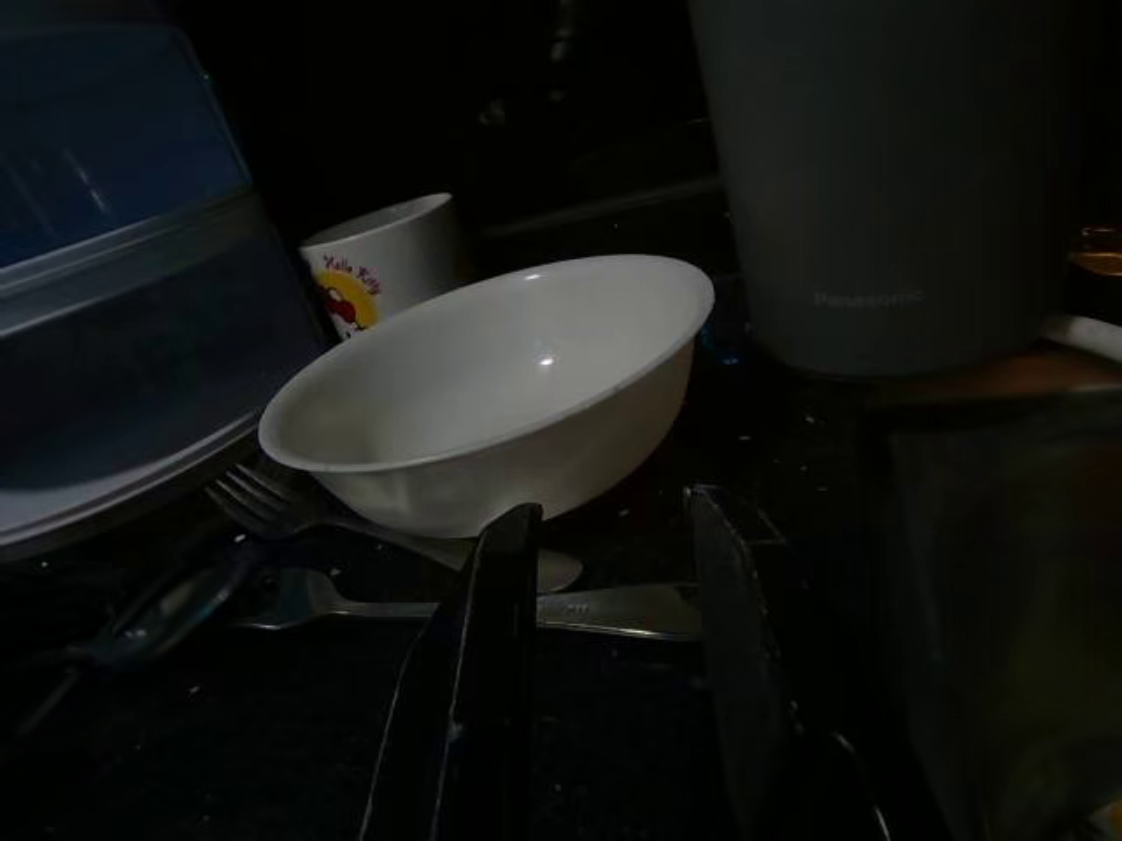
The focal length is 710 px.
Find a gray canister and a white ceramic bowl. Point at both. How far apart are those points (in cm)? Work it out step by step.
Gray canister: pixel (898, 139), depth: about 21.1 cm
White ceramic bowl: pixel (528, 386), depth: about 30.5 cm
Difference in the image plane: about 13.5 cm
Depth difference = 30.5 - 21.1 = 9.4 cm
Distance = sqrt(difference in the image plane^2 + depth difference^2) = sqrt(13.5^2 + 9.4^2) = 16.5 cm
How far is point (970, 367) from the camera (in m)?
0.242
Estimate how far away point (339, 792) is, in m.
0.157
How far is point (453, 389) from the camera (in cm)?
30.9
